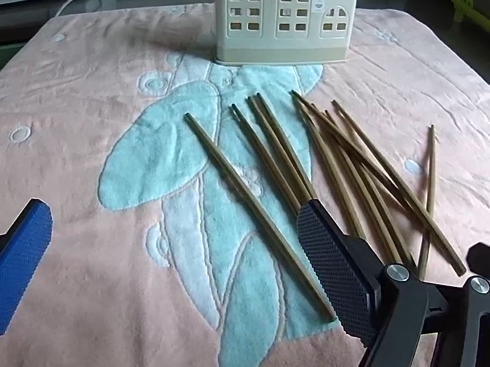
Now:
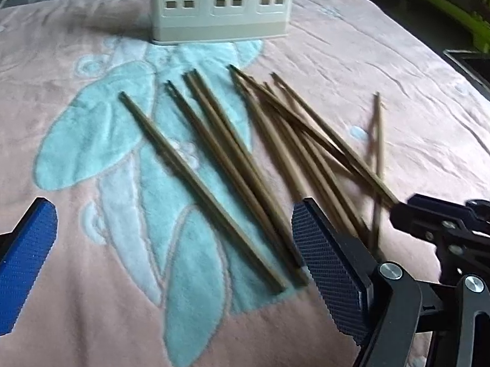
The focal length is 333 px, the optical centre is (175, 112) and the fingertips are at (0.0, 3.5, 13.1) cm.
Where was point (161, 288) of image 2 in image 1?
[220, 313]
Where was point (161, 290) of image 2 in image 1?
[219, 315]
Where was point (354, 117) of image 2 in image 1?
[409, 150]
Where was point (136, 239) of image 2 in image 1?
[199, 263]
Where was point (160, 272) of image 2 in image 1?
[220, 297]
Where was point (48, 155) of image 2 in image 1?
[113, 173]
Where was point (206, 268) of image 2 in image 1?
[264, 295]
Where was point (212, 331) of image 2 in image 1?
[264, 354]
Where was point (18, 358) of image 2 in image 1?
out of view
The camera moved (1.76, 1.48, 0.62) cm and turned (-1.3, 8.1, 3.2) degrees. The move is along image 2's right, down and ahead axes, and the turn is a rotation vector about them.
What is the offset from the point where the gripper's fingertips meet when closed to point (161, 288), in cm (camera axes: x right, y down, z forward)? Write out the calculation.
Match in image 1: (220, 313)
Lens distortion: too large to triangulate
Depth ≈ 18.0 cm
Right of the camera ≈ -0.8 cm
Down from the camera ≈ 10.6 cm
Offset = (right, down, depth) − fingertips = (-0.8, 10.6, 18.0) − (0.0, 3.5, 13.1) = (-0.8, 7.1, 4.9) cm
Between the fingers? no
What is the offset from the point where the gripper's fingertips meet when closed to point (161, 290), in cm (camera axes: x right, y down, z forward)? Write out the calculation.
Match in image 1: (219, 315)
Lens distortion: too large to triangulate
Depth ≈ 17.9 cm
Right of the camera ≈ -0.8 cm
Down from the camera ≈ 10.7 cm
Offset = (right, down, depth) − fingertips = (-0.8, 10.7, 17.9) − (0.0, 3.5, 13.1) = (-0.8, 7.2, 4.8) cm
Between the fingers? no
